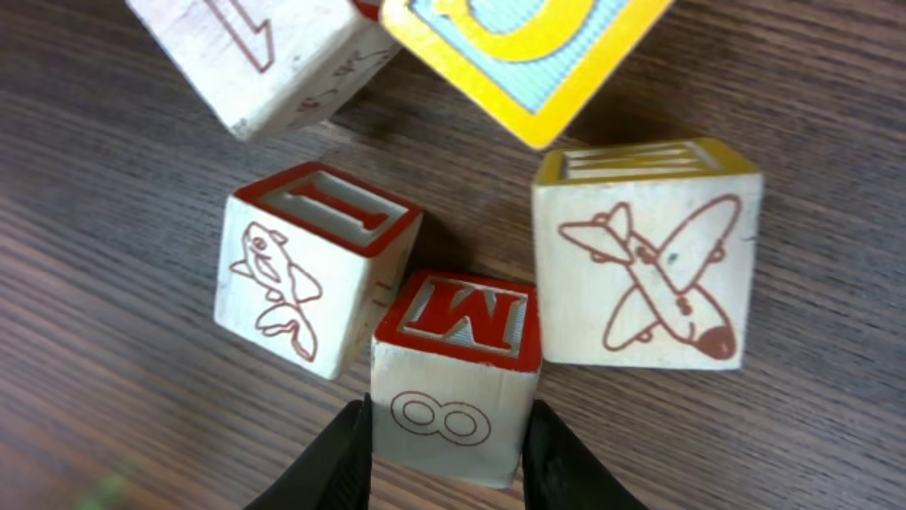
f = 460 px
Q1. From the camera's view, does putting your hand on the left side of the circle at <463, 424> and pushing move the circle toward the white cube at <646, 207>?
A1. yes

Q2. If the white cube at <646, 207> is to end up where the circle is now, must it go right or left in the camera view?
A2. left

